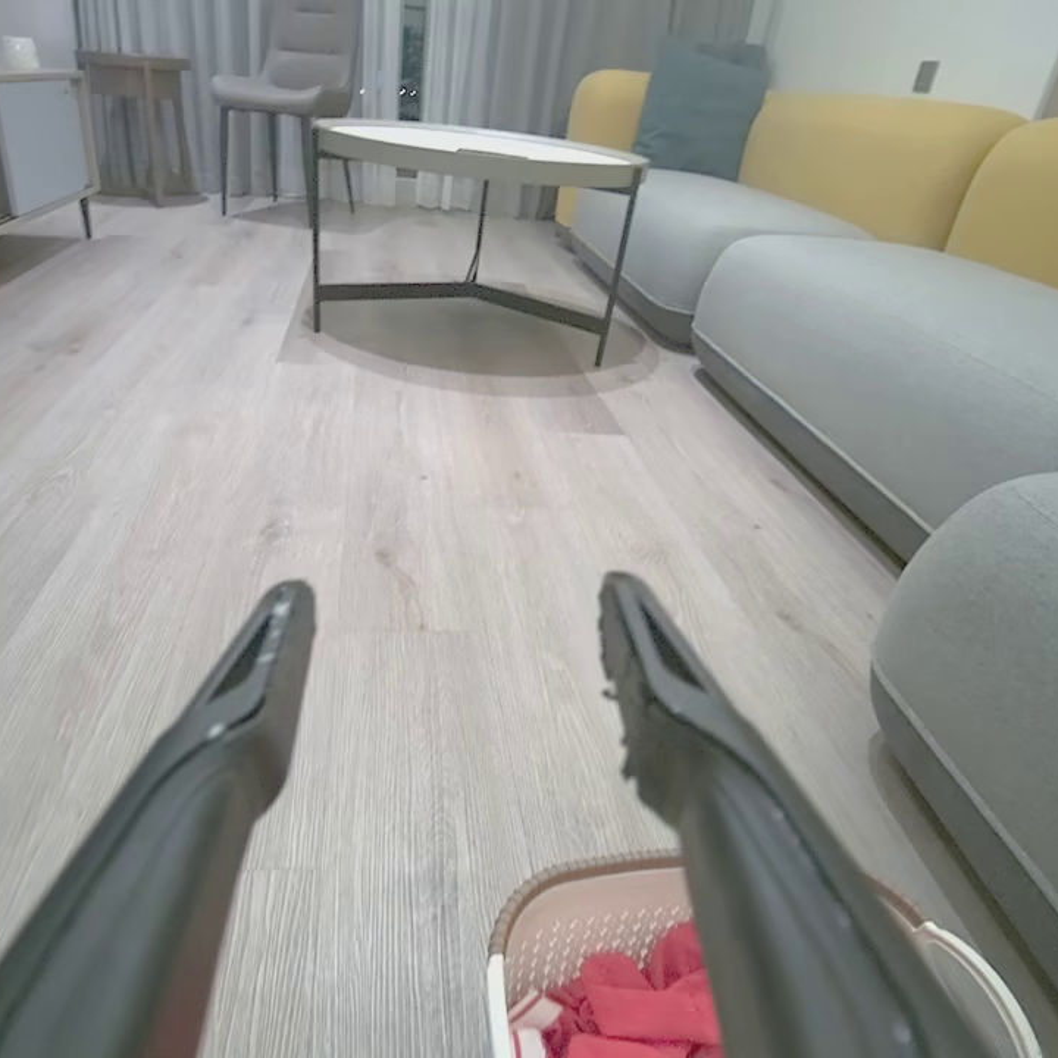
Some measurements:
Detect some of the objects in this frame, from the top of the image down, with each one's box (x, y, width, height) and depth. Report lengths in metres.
1. gray chair: [212, 0, 151, 215]; 3.244 m
2. gray curtain: [419, 0, 335, 216]; 3.770 m
3. blue cushion: [635, 40, 134, 139]; 2.831 m
4. wooden side table: [76, 50, 119, 154]; 3.066 m
5. gray yellow sofa: [557, 71, 464, 274]; 2.227 m
6. round coffee table: [306, 119, 342, 247]; 1.587 m
7. white laundry basket: [486, 854, 556, 204]; 0.467 m
8. red cloth: [544, 923, 179, 135]; 0.463 m

